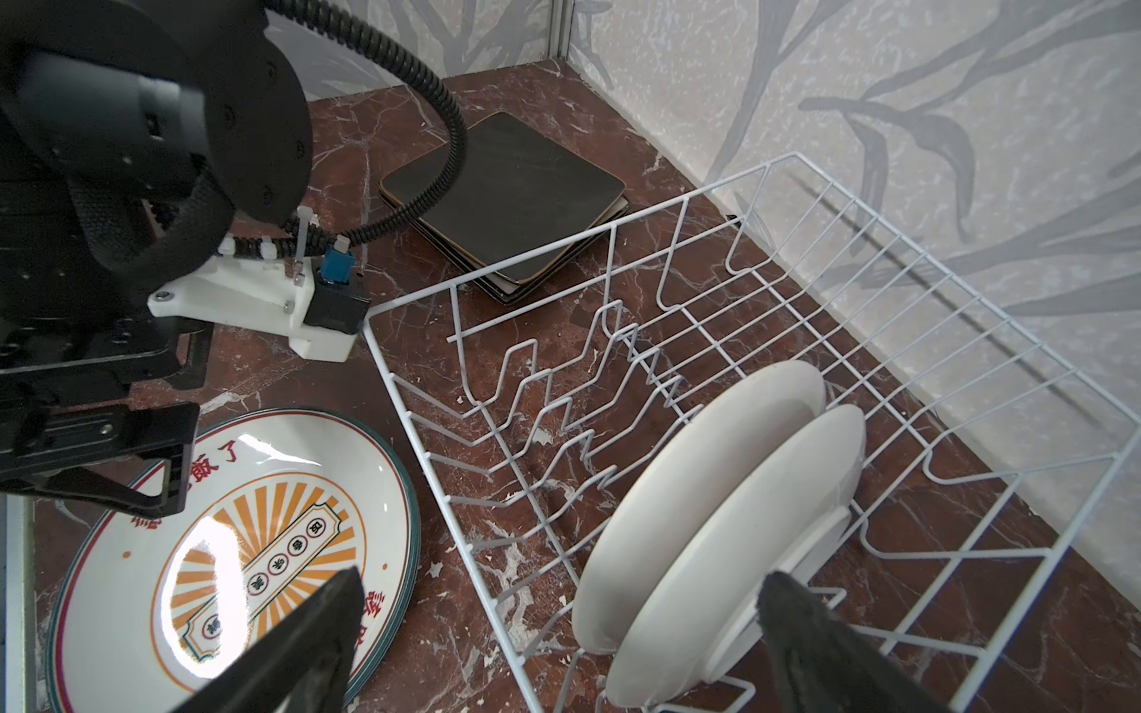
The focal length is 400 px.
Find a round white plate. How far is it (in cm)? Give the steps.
Pixel: (738, 429)
Edges: (572, 627), (800, 361)
Apparent size = sqrt((800 - 572)^2 + (627 - 361)^2) = 350 px
Actual size ≈ 16.5 cm
Depth = focal length * actual size / apparent size = 400 * 16.5 / 350 = 18.9 cm
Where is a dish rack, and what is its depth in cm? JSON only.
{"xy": [552, 414], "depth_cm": 36.2}
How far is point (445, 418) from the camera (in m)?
0.348
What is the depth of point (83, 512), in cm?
27.9
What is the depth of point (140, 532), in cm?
25.5
